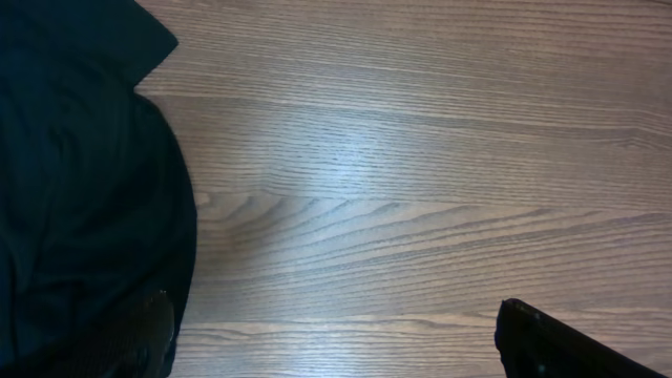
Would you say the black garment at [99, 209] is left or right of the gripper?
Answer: For the black garment at [99, 209], it's left.
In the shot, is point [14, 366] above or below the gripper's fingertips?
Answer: In the shot, point [14, 366] is below the gripper's fingertips.
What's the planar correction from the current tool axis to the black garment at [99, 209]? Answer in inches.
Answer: The gripper should go 7.9 inches left and 2.7 inches down.
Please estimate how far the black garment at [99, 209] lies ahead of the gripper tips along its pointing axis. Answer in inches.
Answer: Looks like 7.1 inches.
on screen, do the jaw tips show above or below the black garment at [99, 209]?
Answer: The jaw tips appear below the black garment at [99, 209] in the image.
